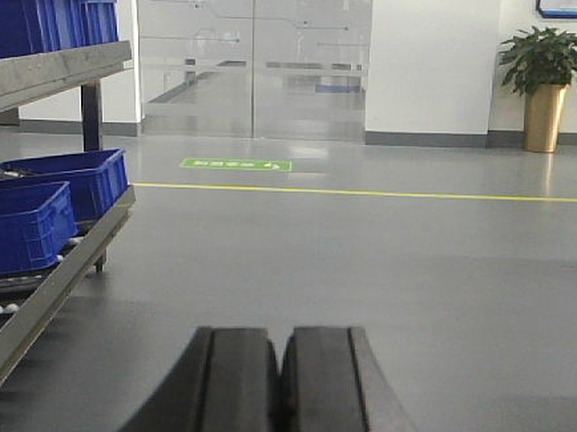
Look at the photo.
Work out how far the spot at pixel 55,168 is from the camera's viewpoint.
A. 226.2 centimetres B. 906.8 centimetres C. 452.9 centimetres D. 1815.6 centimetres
A. 226.2 centimetres
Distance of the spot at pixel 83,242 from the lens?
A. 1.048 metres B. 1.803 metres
B. 1.803 metres
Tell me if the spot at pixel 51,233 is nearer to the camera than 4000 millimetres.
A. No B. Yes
B. Yes
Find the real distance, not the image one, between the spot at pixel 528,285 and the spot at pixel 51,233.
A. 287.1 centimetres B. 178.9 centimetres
B. 178.9 centimetres
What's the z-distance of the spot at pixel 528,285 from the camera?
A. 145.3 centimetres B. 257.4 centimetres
B. 257.4 centimetres
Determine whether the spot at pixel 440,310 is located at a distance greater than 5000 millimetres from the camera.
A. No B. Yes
A. No
